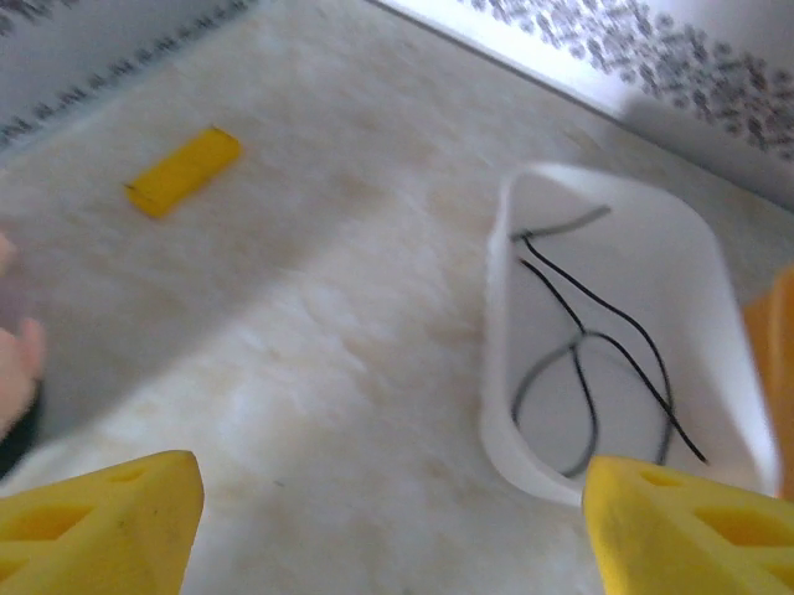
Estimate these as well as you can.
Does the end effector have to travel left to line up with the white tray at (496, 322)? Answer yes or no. No
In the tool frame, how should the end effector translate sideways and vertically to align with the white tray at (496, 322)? 6.4 cm to the right, 7.2 cm down
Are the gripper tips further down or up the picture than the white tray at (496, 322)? Down
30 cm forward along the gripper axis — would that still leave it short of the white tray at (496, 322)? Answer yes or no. No
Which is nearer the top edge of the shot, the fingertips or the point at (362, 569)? The fingertips
